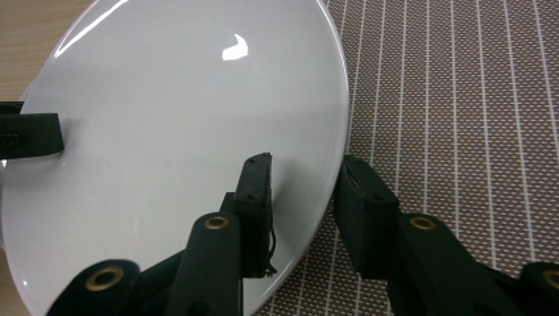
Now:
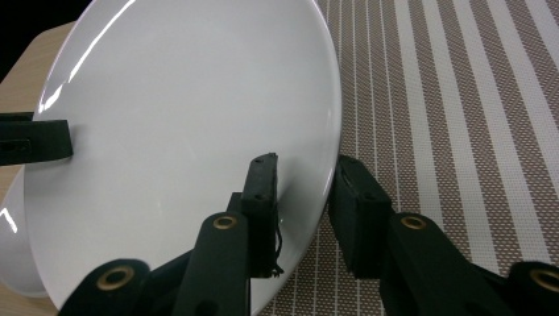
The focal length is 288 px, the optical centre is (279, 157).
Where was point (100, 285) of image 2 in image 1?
on the gripper
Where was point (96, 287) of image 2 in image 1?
on the gripper
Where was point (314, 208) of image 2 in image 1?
moved
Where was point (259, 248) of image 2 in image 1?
on the gripper
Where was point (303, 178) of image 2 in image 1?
moved
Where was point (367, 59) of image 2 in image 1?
out of view
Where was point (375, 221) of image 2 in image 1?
on the gripper
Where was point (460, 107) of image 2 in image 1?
out of view
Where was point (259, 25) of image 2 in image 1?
out of view
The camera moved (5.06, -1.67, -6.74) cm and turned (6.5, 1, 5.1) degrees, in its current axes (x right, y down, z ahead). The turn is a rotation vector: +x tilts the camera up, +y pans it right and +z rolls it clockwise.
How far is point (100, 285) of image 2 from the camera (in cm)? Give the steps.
In image 1: it moves with the camera, so can't triangulate
Estimated depth ≈ 5.3 cm
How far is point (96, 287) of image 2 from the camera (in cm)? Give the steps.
In image 1: it moves with the camera, so can't triangulate
Estimated depth ≈ 5.3 cm
